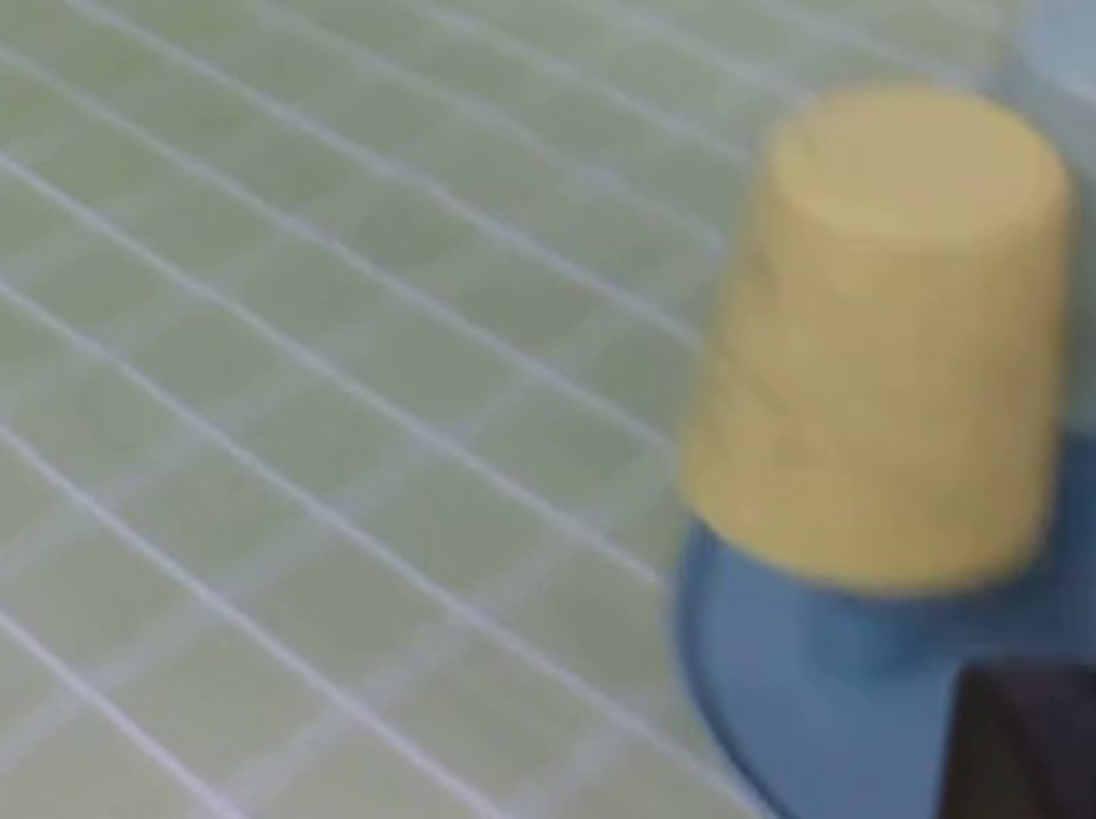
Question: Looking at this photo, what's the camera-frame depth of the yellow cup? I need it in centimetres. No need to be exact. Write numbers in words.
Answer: Forty-two centimetres.

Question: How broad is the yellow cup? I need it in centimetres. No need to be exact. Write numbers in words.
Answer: Seven centimetres.

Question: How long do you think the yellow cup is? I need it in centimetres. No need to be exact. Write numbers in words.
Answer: Ten centimetres.

